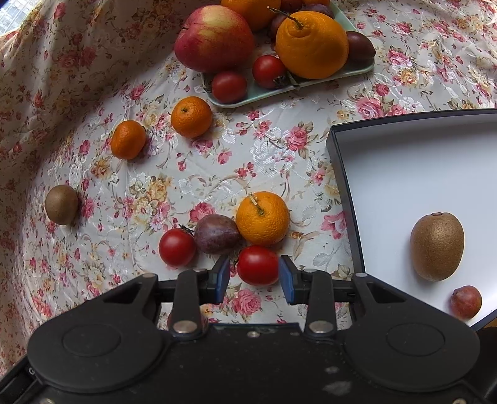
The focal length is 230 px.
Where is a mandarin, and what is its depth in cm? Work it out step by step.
Pixel: (263, 215)
Edge pixels: (258, 245), (266, 191)
Apparent span = sqrt((266 - 258)^2 + (245 - 191)^2) = 55 px
Real span ≈ 4.2 cm
Distance = focal length * real span / apparent span = 230 * 4.2 / 55 = 17.6 cm
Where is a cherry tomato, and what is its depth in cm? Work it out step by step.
Pixel: (257, 263)
Edge pixels: (257, 245), (257, 286)
Apparent span = 286 - 245 = 41 px
Real span ≈ 3.3 cm
Distance = focal length * real span / apparent span = 230 * 3.3 / 41 = 18.5 cm
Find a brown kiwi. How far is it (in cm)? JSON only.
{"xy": [437, 236], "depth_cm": 13.6}
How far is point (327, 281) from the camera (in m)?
0.084
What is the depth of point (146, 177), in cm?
22.6
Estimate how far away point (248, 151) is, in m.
0.209
